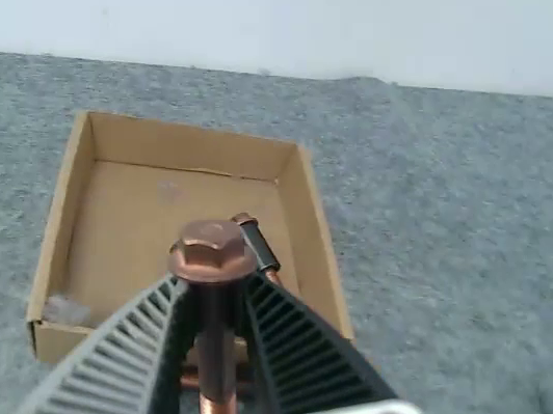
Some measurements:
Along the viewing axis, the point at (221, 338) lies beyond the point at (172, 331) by 2.3 cm.
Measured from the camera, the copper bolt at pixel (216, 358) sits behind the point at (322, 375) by 3.8 cm.
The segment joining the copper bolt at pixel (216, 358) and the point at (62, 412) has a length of 5.4 cm.
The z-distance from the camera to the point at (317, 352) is 9.4 cm.
